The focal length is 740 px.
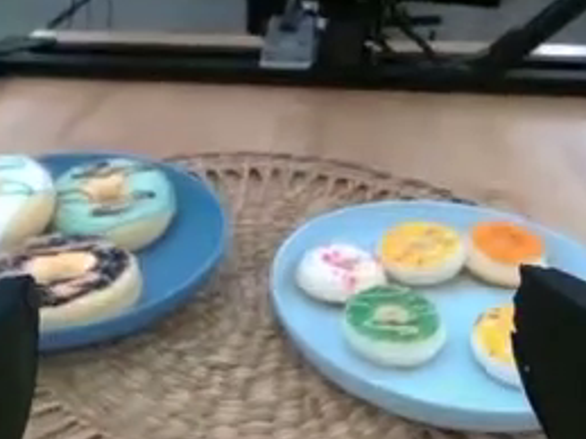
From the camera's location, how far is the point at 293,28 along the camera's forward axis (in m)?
0.78

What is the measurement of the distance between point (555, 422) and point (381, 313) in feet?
0.89

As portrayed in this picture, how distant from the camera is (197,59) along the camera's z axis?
730mm

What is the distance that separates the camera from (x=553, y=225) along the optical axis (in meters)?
0.51

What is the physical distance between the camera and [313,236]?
0.44 metres

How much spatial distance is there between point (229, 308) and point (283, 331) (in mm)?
34

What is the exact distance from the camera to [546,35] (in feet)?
2.32

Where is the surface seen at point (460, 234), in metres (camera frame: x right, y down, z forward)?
(0.095, 0.008, 0.442)

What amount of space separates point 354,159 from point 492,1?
0.48 metres

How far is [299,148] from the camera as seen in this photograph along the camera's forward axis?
1.954 ft

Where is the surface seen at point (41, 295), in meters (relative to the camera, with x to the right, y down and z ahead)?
(-0.121, 0.037, 0.345)

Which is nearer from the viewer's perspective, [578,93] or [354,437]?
[354,437]

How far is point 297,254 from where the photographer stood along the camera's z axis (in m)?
0.43

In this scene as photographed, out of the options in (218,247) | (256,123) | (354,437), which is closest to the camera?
(354,437)

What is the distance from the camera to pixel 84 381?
0.35m

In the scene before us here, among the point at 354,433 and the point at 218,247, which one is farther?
the point at 218,247

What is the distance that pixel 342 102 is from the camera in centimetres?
68.2

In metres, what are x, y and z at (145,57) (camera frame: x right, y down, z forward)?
(-0.153, -0.167, 0.737)

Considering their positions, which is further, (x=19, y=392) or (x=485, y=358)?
(x=485, y=358)

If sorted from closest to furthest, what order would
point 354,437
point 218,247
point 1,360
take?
point 1,360, point 354,437, point 218,247

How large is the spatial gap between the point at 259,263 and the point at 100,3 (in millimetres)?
3405

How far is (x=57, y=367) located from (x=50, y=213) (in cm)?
10.1

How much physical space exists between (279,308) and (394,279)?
0.265 feet
